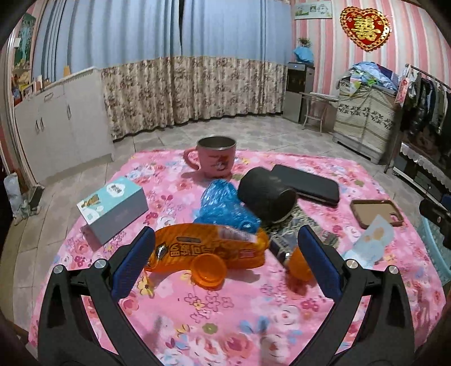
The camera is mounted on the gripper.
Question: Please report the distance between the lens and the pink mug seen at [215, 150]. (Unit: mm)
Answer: 316 millimetres

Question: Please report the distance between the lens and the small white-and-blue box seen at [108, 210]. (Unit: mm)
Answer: 206 millimetres

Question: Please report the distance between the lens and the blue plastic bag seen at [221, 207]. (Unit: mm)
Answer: 216 millimetres

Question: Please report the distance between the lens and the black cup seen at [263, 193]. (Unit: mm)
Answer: 232 millimetres

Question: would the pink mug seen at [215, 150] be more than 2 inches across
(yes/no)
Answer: yes

